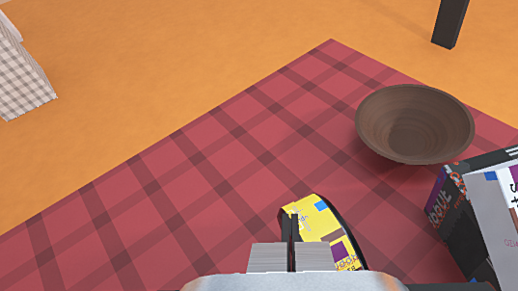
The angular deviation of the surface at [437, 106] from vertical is 43 degrees.
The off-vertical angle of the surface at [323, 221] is 88 degrees.
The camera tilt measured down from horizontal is 47 degrees.
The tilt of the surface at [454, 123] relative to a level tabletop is 47 degrees.
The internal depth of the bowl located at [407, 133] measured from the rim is 0.033 m.
